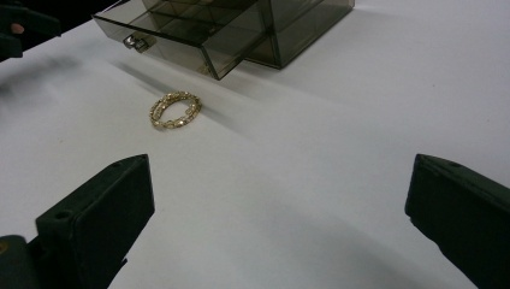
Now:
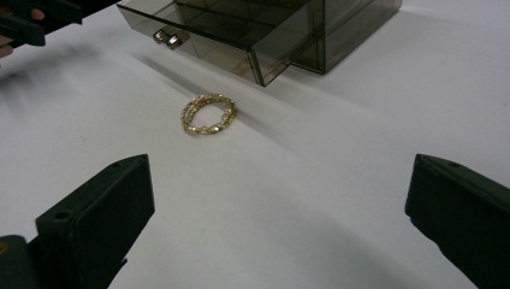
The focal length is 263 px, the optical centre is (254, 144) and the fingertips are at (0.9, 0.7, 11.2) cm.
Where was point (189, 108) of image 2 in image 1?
[157, 106]
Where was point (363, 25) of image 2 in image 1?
[317, 23]
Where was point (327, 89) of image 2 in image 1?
[285, 82]
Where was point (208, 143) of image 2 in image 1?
[175, 136]
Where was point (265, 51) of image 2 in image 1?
[218, 48]
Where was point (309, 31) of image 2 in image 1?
[262, 30]
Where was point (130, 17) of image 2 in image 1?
[106, 27]
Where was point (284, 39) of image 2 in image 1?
[235, 36]
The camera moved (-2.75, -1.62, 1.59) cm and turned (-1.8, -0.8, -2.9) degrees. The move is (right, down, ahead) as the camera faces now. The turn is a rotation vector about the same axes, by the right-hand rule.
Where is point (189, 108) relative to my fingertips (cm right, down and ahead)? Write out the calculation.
Match in image 1: (157, 106)
Lens distortion: small
Without the rotation = (157, 106) rotated by (1.8, 0.8, 2.9) degrees = (163, 93)
Shift in x = 163 − 189 = -26 px
Pixels from centre = 163 − 254 = -91 px
Depth = (focal length × move right − pixels from centre × move ahead) / shift = (263 × (-2.75) − (-91) × 1.59) / (-26) = (-723.25 − (-144.69)) / (-26) = -578.56 / (-26) = 22.3 cm
Right of the camera = (x − centre x) × depth / focal length = (189 − 254) × 22.3 / 263 = -5.5 cm
Down from the camera = (y − centre y) × depth / focal length = (108 − 144) × 22.3 / 263 = -3.1 cm
From the fingertips = (right, down, depth) − fingertips = (-5.5, -3.1, 22.3) − (0.9, 0.7, 11.2) = (-6.4, -3.8, 11.1) cm
Between the fingers? no
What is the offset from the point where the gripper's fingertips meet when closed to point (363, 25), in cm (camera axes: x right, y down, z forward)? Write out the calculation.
Match in image 1: (317, 23)
Lens distortion: small
Without the rotation = (317, 23) rotated by (1.8, 0.8, 2.9) degrees = (328, 16)
Shift in x = 328 − 363 = -35 px
Pixels from centre = 328 − 254 = 74 px
Depth = (focal length × move right − pixels from centre × move ahead) / shift = (263 × (-2.75) − 74 × 1.59) / (-35) = (-723.25 − 117.66) / (-35) = -840.91 / (-35) = 24.0 cm
Right of the camera ≈ 10.1 cm
Down from the camera ≈ -10.9 cm
From the fingertips = (right, down, depth) − fingertips = (10.1, -10.9, 24.0) − (0.9, 0.7, 11.2) = (9.2, -11.6, 12.8) cm
Between the fingers? no
